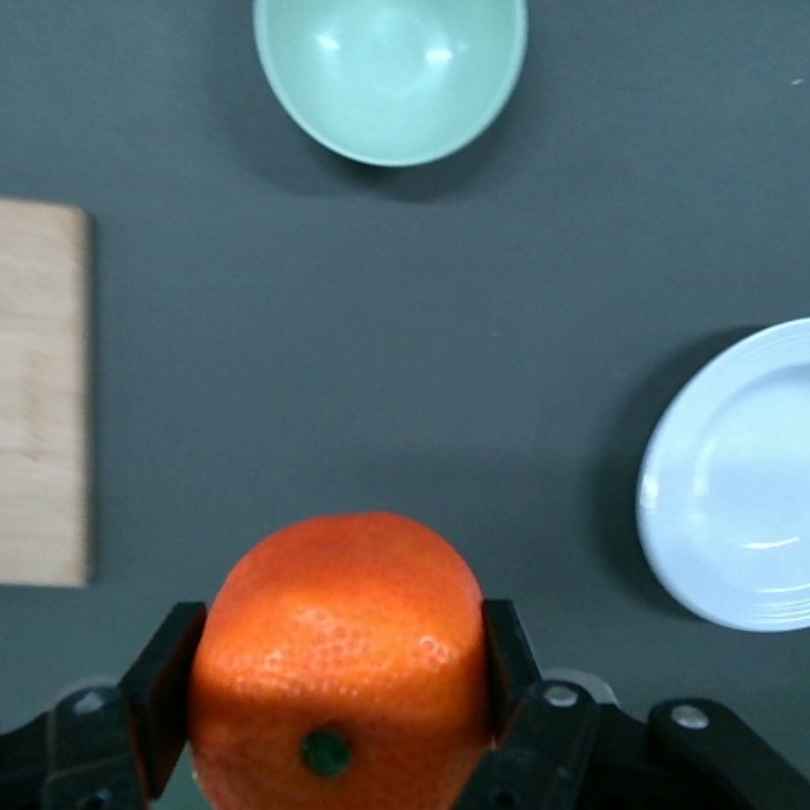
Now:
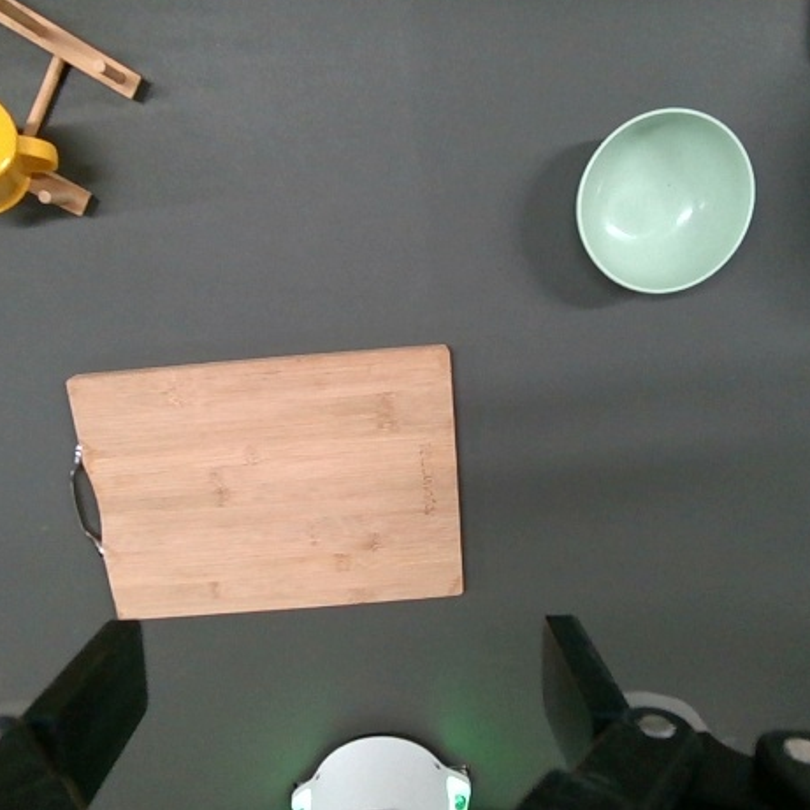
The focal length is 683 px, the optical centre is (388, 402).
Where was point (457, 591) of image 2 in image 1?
[73, 580]
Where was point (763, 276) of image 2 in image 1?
[549, 188]
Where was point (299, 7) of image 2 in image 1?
out of view
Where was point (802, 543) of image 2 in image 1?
[570, 577]
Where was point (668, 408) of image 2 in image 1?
[403, 357]
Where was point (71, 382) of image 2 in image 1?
out of view
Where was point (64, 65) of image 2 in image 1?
out of view
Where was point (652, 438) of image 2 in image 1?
[378, 397]
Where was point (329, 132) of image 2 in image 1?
out of view
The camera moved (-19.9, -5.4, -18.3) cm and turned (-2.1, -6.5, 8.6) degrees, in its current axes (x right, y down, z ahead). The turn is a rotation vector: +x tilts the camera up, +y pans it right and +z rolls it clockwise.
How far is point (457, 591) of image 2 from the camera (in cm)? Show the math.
Same point in image 1: (73, 580)
Lens distortion: small
Corrected for the turn = (73, 580) rotated by (2.1, 6.5, -8.6) degrees = (191, 584)
Disparity in x = 191 - 457 = -266 px
Pixels from centre = 191 - 388 = -197 px
Depth = (focal length · move right - pixels from centre · move ahead) / disparity = (683 · (-19.9) - (-197) · (-18.3)) / (-266) = (-13591.7 - 3605.1) / (-266) = -17196.8 / (-266) = 64.6 cm
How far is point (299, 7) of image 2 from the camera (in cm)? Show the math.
Same point in image 1: out of view, so can't triangulate
Depth by eye ≈ 52.0 cm
